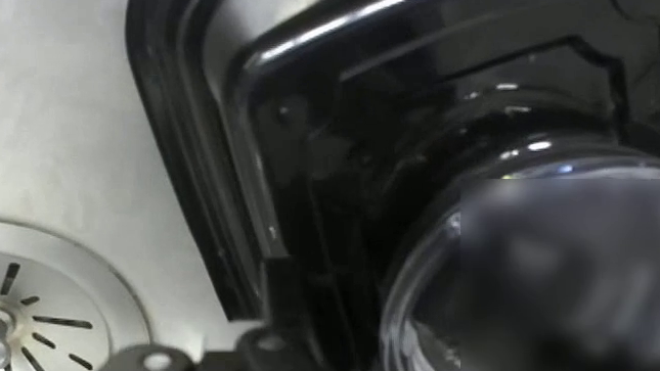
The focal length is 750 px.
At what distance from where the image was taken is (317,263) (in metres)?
0.179

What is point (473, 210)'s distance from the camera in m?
0.162

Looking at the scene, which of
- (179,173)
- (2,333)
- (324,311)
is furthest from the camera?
(2,333)

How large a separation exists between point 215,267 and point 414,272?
83mm

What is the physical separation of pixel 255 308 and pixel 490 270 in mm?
80

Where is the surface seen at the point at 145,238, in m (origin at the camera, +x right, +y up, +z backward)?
(-0.057, -0.016, -0.228)

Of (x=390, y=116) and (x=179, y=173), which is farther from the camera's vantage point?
(x=179, y=173)

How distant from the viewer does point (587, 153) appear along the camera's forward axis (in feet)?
0.534

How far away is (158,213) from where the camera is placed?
224 mm

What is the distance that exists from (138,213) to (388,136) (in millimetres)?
91

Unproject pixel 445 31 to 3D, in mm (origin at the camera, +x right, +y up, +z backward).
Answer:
(23, 32, -159)

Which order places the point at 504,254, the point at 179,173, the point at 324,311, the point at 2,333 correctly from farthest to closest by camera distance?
the point at 2,333 → the point at 179,173 → the point at 324,311 → the point at 504,254

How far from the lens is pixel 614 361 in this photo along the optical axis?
0.126 metres

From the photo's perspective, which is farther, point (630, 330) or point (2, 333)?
point (2, 333)

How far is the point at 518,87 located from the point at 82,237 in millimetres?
133

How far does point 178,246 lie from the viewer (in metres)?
0.232

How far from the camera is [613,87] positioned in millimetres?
172

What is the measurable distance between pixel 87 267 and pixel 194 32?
0.092m

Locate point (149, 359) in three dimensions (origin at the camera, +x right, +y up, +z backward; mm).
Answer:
(-28, -27, -115)

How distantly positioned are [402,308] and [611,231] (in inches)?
1.86

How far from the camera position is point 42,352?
0.239m

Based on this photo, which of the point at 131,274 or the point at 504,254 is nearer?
the point at 504,254

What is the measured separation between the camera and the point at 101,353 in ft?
0.805
